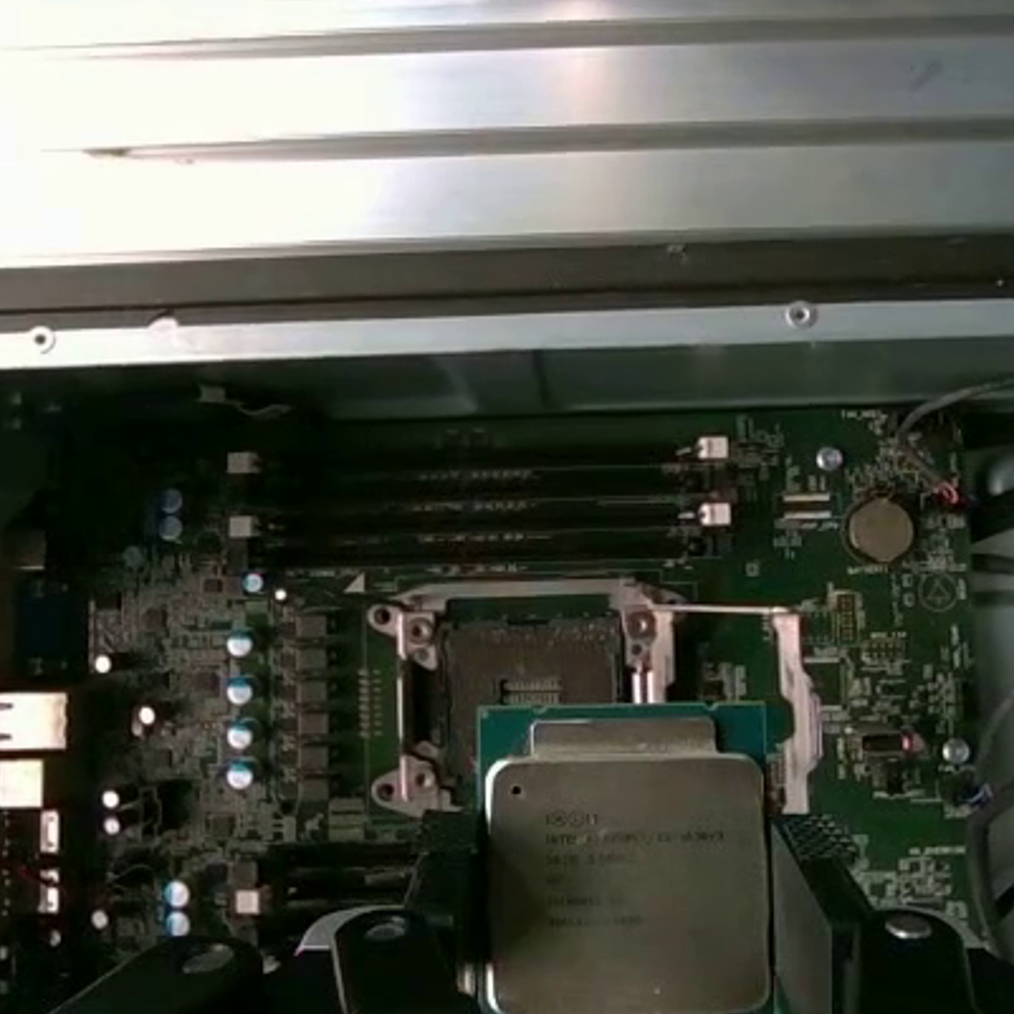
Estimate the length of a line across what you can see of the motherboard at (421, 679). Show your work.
True span ≈ 28.4 cm
Edges: (89, 687), (971, 666)
Span in the image = sqrt((971 - 89)^2 + (687 - 666)^2) = 882 px
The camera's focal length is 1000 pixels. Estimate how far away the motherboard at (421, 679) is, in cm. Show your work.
Depth = focal length * true span / span in the image = 1000 * 28.4 / 882 = 32.2 cm
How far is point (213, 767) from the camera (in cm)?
32.1
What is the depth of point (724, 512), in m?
0.31
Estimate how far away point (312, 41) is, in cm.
35.3
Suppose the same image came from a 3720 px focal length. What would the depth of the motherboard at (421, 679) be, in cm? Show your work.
Depth = focal length * true span / span in the image = 3720 * 28.4 / 882 = 119.8 cm
